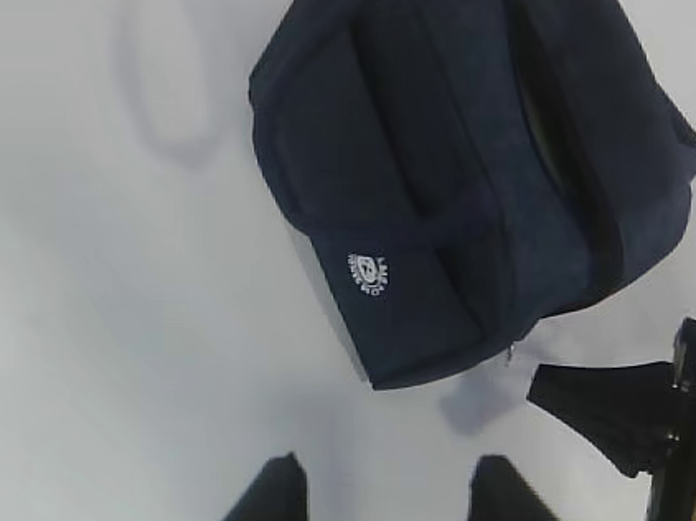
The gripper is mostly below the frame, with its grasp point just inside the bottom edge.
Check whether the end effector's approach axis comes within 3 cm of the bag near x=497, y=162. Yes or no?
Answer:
no
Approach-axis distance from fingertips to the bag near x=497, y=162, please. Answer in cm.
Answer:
21.5 cm
